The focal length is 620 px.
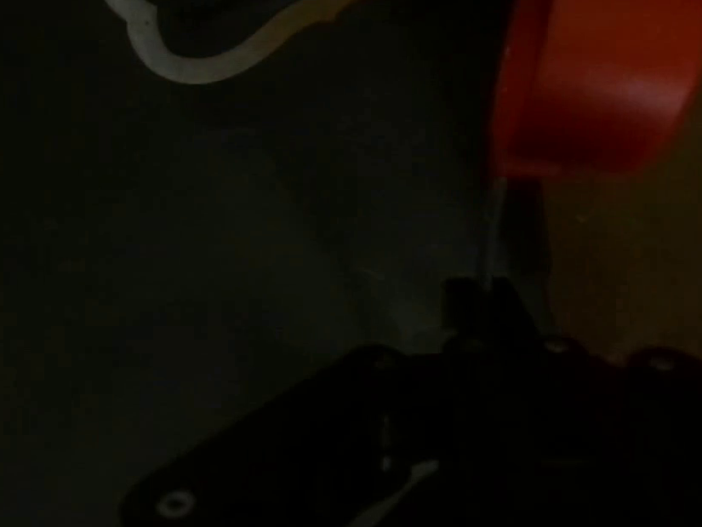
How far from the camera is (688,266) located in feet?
1.356

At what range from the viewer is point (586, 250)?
0.492 metres

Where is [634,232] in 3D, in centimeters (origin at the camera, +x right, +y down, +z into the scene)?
(20.0, -2.2, 43.6)

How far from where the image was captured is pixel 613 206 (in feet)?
1.446

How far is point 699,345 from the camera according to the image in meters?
0.438

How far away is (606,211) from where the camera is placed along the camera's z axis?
450 mm

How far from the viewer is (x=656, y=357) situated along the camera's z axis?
0.122 meters

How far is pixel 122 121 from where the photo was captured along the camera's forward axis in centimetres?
71.4

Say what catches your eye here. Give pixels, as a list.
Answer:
- red cup (603, 64)

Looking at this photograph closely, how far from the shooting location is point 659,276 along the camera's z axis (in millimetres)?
437
